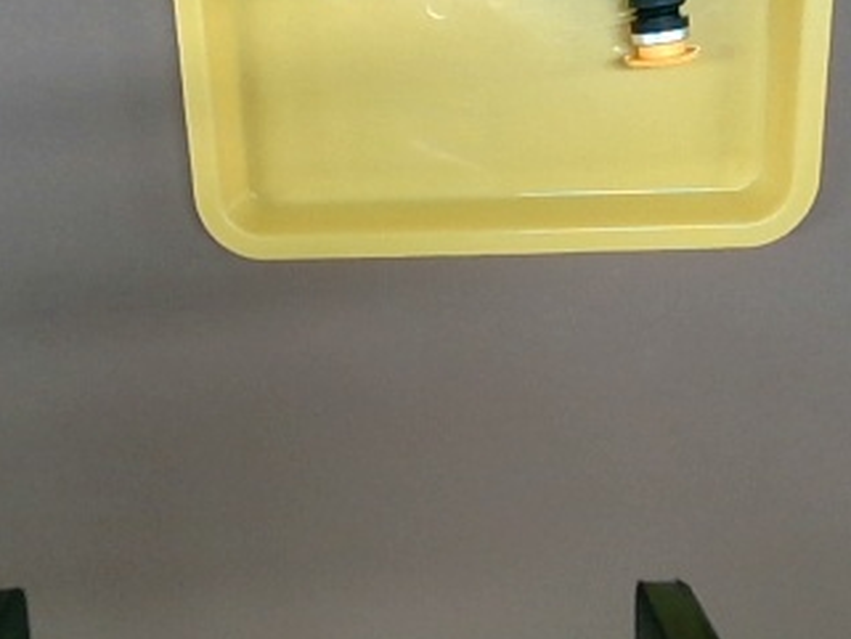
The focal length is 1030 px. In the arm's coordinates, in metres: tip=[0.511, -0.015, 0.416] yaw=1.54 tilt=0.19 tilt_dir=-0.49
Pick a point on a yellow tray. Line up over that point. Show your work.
Yellow tray: pixel (438, 104)
Spot straight below the gripper: (436, 125)
Gap right in the image ≈ 0.001 m
Gap up in the image ≈ 0.012 m
Image right, in the arm's axes = (cos(yaw), sin(yaw)) = (cos(1.54), sin(1.54)) = (0.031, 1.000)
Image up, in the arm's axes = (-sin(yaw), cos(yaw)) = (-1.000, 0.031)
Move = gap right × image right + gap up × image up = 0.001 × (0.031, 1.000) + 0.012 × (-1.000, 0.031) = (-0.012, 0.001) m
Target = tip + move = (0.511, -0.015) + (-0.012, 0.001) = (0.499, -0.014) m
Distance to move = √((-0.012)² + 0.001²) = 0.012 m
Lined up before moving (within 0.02 m)? 0.012 < 0.02, so yes
